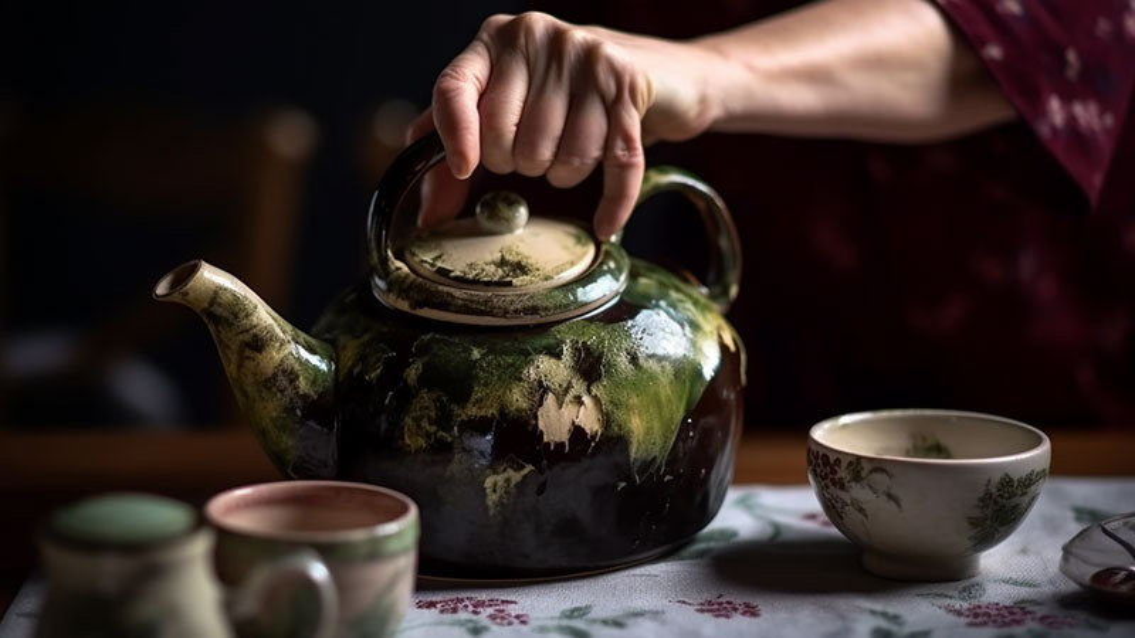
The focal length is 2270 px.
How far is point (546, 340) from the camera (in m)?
0.95
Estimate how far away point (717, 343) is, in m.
1.01
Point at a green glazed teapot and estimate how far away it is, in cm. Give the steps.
Pixel: (502, 382)
Opposite edges: (153, 292), (737, 416)
Apparent span = sqrt((737 - 153)^2 + (416 - 292)^2) = 597 px
Actual span ≈ 25.2 cm
Depth = focal length * actual span / apparent span = 2270 * 25.2 / 597 = 95.8 cm
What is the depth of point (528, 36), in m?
1.02
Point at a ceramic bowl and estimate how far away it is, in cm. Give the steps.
Pixel: (927, 487)
Opposite edges: (813, 487), (1043, 484)
Apparent span = sqrt((1043 - 813)^2 + (487 - 484)^2) = 230 px
Actual span ≈ 9.8 cm
Depth = focal length * actual span / apparent span = 2270 * 9.8 / 230 = 96.7 cm
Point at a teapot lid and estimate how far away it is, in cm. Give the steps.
Pixel: (502, 248)
Opposite edges: (406, 251), (595, 247)
Apparent span = sqrt((595 - 406)^2 + (251 - 247)^2) = 189 px
Actual span ≈ 8.2 cm
Depth = focal length * actual span / apparent span = 2270 * 8.2 / 189 = 98.5 cm
